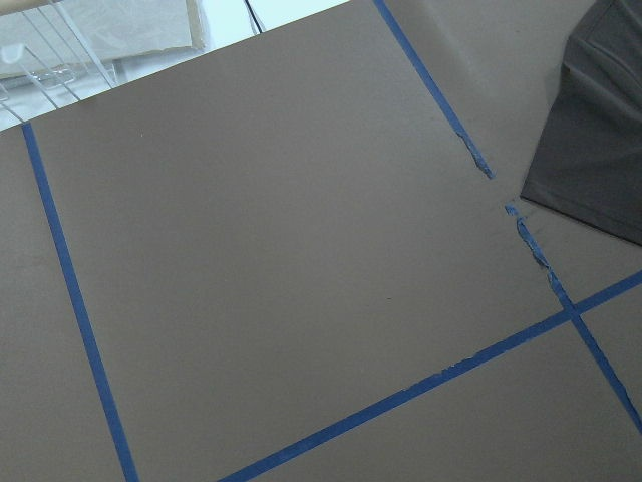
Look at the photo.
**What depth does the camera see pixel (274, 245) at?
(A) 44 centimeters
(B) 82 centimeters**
(A) 44 centimeters

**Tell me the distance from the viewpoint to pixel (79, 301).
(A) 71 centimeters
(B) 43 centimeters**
(B) 43 centimeters

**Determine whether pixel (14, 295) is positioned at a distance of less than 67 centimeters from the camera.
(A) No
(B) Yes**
(B) Yes

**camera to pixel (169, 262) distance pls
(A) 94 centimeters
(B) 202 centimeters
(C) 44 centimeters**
(C) 44 centimeters

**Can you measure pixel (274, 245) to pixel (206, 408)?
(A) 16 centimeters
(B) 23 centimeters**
(A) 16 centimeters

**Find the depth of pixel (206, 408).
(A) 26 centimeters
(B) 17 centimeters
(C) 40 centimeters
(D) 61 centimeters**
(C) 40 centimeters

